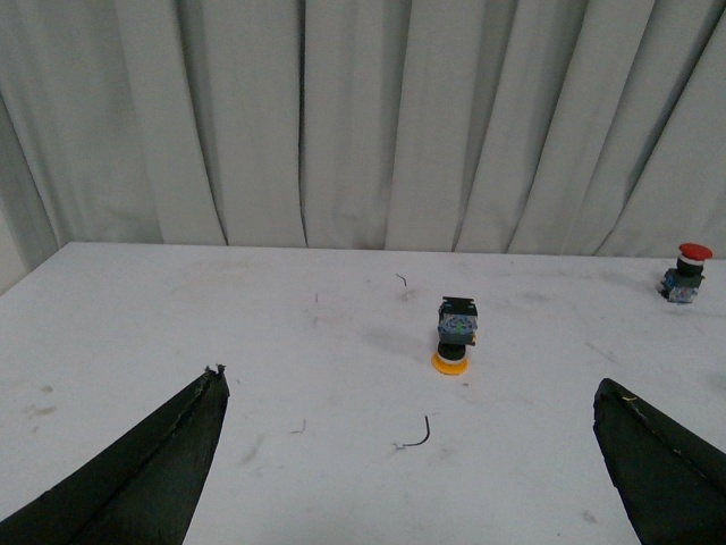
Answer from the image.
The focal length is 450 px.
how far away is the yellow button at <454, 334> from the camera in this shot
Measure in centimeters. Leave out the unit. 44.9
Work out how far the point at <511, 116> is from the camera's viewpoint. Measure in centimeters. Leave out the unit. 57.7
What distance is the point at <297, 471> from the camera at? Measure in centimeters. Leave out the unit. 37.0
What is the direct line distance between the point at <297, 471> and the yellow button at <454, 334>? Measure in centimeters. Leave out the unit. 19.4
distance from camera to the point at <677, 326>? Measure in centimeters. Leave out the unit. 56.5
